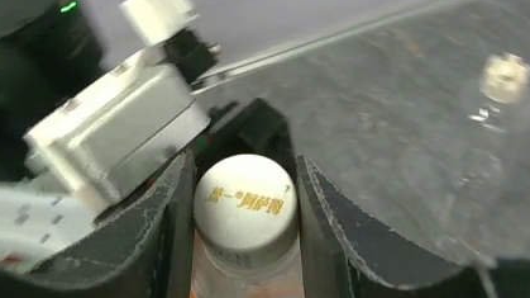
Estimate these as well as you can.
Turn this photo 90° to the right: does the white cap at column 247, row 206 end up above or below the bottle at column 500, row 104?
Above.
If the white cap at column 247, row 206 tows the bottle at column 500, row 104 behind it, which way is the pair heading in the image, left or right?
Left.
